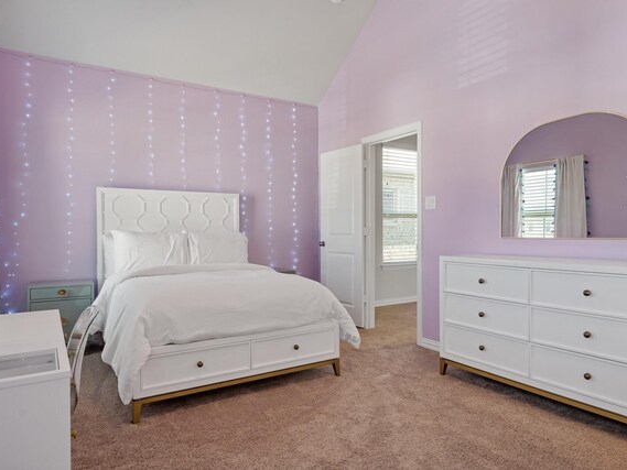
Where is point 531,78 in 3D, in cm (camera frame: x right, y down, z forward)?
(153, -110, 296)

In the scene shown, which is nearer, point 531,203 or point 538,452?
point 538,452

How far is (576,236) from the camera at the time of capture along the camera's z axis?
2.70 meters

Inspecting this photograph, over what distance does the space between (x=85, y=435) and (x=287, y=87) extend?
4.02 meters

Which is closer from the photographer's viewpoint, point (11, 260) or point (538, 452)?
point (538, 452)

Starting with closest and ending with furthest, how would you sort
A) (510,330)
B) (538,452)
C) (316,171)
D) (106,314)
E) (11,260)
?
(538,452), (510,330), (106,314), (11,260), (316,171)

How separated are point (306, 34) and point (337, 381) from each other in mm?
3507

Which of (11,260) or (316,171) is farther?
(316,171)

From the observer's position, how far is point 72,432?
156 centimetres

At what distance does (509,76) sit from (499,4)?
0.56 metres

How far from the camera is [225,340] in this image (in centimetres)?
270

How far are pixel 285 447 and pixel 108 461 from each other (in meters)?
0.81

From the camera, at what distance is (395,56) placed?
4162 millimetres

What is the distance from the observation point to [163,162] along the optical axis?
451cm

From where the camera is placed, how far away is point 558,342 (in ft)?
7.80

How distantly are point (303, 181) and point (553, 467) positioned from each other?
4.06 meters

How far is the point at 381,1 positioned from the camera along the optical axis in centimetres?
435

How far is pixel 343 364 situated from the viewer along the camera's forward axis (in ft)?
11.0

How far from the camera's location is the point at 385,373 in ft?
10.3

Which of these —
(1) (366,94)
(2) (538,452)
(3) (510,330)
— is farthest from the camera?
(1) (366,94)

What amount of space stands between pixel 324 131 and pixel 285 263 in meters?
1.69

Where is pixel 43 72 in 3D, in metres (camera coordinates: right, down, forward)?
(-2.43, -1.47, 3.96)

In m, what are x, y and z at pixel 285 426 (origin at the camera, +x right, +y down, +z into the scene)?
(-0.15, 1.03, 2.32)
